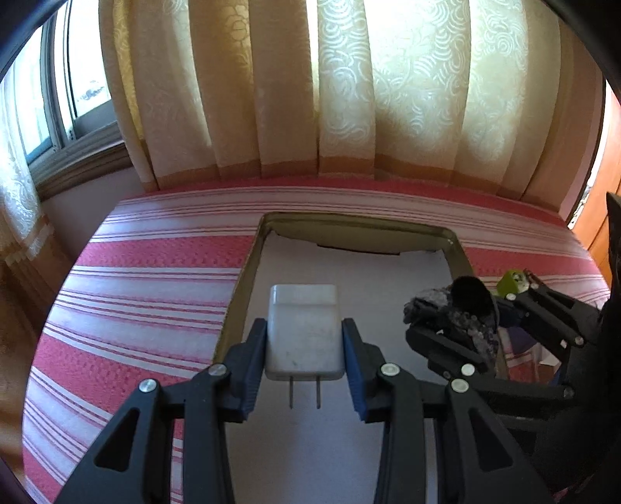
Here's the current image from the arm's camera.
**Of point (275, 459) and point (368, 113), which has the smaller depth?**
Point (275, 459).

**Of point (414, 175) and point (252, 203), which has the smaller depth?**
Point (252, 203).

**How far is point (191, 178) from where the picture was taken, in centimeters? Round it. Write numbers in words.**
Thirty-five centimetres.

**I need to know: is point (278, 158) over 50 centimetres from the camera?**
No.

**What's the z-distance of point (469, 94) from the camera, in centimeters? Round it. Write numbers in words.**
Twenty-four centimetres.

